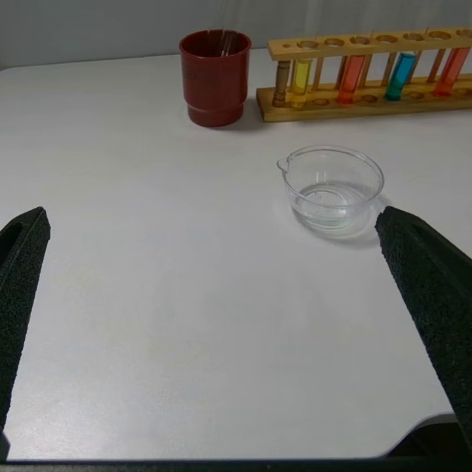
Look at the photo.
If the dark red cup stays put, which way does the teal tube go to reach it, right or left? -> left
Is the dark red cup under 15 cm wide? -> yep
